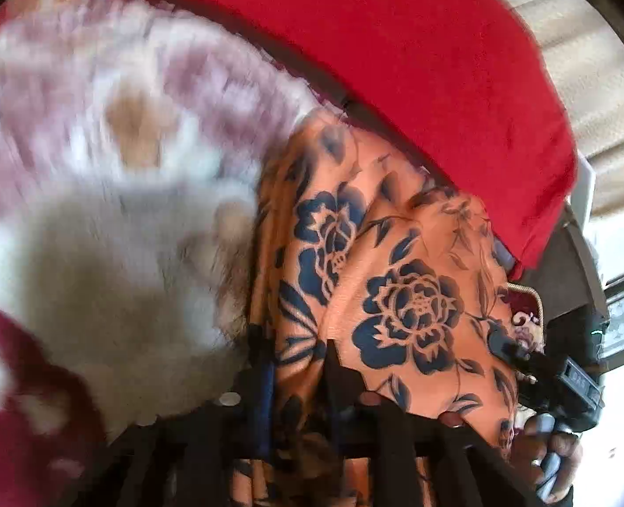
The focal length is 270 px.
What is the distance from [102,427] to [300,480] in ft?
0.26

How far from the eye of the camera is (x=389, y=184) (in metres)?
0.17

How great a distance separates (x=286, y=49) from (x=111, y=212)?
1.153 ft

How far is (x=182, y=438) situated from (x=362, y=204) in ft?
0.46

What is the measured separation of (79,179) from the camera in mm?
90

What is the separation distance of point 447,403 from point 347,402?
0.305 feet

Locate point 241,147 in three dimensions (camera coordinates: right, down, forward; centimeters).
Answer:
(-4.7, -7.3, 17.2)

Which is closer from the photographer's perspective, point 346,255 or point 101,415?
point 101,415

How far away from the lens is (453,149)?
1.427 feet

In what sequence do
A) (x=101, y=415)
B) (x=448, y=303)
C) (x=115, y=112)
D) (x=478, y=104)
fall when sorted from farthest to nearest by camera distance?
(x=478, y=104)
(x=448, y=303)
(x=115, y=112)
(x=101, y=415)

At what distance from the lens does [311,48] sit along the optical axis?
1.033 ft

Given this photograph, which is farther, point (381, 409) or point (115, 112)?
point (115, 112)

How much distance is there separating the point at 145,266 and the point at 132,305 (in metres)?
0.02

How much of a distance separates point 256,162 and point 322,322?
0.12 meters

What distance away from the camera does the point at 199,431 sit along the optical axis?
5.8 cm

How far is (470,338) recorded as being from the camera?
0.17 metres

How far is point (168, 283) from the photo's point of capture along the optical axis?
107 mm

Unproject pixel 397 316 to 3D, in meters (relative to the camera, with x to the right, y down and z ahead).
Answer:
(0.048, 0.034, 0.143)

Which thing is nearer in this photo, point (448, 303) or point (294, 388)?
point (294, 388)

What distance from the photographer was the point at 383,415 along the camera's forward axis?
0.216 ft

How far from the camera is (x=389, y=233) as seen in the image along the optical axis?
157 millimetres

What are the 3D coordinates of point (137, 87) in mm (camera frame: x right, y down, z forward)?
(-111, -114, 127)

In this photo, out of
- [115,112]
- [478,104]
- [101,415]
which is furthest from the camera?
[478,104]
